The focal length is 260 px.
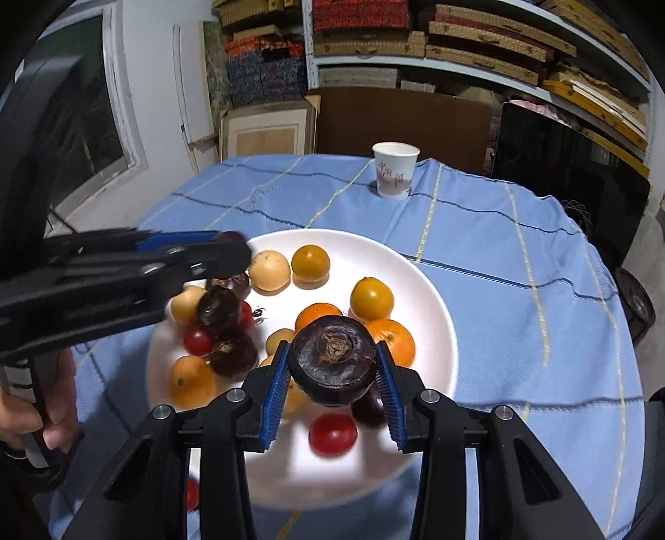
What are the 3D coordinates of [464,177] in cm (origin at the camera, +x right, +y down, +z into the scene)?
(27.3, -22.0, 45.4)

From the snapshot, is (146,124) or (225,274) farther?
(146,124)

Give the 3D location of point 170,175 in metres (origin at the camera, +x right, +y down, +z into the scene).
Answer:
(-0.929, -0.609, 1.138)

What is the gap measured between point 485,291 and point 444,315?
0.101m

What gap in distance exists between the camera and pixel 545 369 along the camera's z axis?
0.166m

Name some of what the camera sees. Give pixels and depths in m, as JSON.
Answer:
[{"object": "dark brown round fruit", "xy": [333, 366], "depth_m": 0.102}, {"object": "blue tablecloth", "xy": [520, 312], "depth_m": 0.221}]

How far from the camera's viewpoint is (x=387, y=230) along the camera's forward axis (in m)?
0.339

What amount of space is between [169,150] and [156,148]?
3.41 inches

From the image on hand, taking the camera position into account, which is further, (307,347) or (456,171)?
(456,171)

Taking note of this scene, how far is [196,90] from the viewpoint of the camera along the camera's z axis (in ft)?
3.296

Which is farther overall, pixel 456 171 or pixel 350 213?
pixel 456 171

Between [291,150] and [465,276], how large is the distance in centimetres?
120.0

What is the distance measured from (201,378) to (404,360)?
0.469ft

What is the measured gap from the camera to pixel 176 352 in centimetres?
19.3

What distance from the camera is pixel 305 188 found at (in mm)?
435

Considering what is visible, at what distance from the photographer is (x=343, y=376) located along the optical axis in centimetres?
9.9

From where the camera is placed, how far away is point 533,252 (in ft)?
0.964

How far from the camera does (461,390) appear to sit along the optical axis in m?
0.178
